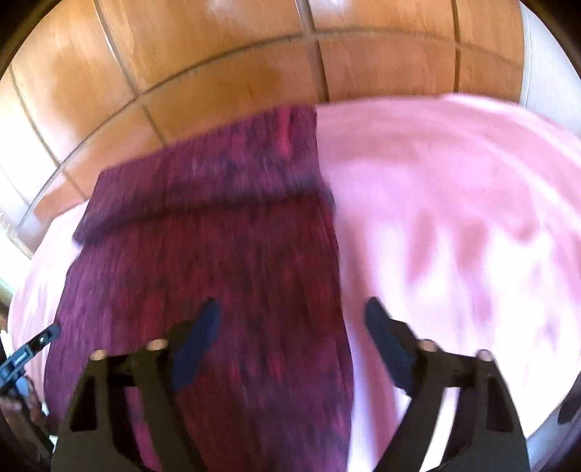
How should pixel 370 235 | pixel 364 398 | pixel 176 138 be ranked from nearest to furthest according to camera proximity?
1. pixel 364 398
2. pixel 370 235
3. pixel 176 138

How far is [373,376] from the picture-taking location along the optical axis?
0.370 ft

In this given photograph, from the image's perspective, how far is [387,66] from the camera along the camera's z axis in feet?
1.166

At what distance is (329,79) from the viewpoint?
0.388 m

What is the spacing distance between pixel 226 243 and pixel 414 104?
441 mm

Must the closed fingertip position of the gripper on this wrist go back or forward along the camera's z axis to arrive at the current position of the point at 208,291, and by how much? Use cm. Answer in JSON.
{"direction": "forward", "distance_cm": 2.7}

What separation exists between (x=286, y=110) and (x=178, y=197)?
0.150 metres

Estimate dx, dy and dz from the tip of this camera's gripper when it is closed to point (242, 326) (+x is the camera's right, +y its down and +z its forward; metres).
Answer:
(-0.033, 0.018, 0.010)

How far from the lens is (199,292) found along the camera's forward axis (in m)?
0.157

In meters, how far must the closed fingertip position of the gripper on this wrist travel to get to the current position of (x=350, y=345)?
0.046

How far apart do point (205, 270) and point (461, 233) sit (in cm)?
21.6

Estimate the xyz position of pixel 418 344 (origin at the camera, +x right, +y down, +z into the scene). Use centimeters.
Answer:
(5.0, 3.9, 7.1)

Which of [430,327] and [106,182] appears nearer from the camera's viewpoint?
[430,327]

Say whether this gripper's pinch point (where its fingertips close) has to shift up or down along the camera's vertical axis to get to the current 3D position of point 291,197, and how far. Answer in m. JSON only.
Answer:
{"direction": "up", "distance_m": 0.076}

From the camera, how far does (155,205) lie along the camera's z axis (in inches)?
8.21

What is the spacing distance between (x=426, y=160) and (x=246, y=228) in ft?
0.697

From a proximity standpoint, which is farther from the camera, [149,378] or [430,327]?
[430,327]

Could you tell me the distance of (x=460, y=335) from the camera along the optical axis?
0.359 ft

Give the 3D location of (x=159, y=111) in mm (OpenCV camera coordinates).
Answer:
(-298, -304, 385)

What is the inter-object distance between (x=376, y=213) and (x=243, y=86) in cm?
40.5

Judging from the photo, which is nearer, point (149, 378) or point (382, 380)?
point (149, 378)

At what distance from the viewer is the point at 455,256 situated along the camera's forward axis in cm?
14.2

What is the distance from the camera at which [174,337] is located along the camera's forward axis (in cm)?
7.3

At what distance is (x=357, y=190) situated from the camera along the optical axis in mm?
202

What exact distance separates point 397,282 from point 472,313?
0.065 m

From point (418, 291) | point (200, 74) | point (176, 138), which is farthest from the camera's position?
point (176, 138)

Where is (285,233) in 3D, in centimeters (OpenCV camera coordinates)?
(-0.3, -0.8, 17.2)
